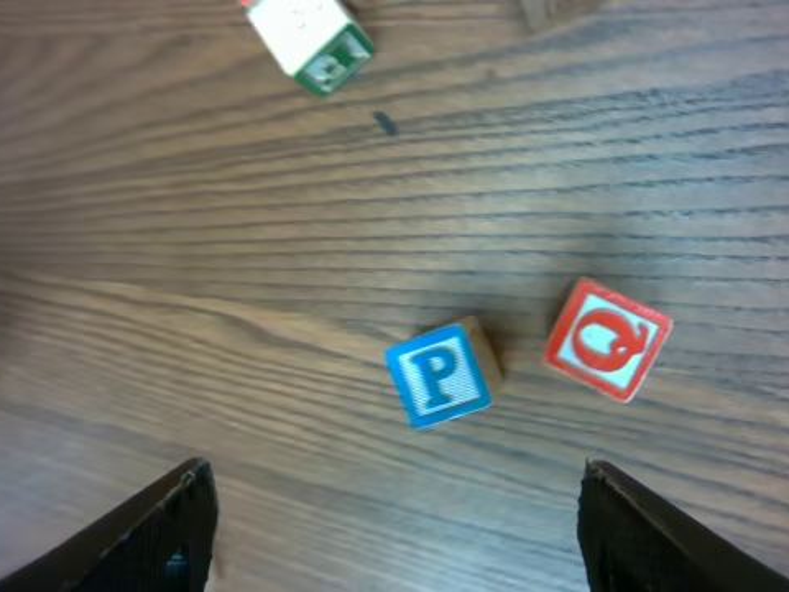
Suppose something hits the cube @ (309, 32) on the side next to the block @ (609, 336). Does the cube @ (309, 32) move right or left in the image?
[A] left
[B] right
Answer: [A] left
If you stood facing the lens, would the block @ (609, 336) be on your right compared to the cube @ (309, 32)?
[A] yes
[B] no
Answer: [B] no
If paint floods the photo upward from the bottom, does the cube @ (309, 32) stay clear of it longer than the block @ (609, 336)?
[A] no
[B] yes
Answer: [B] yes
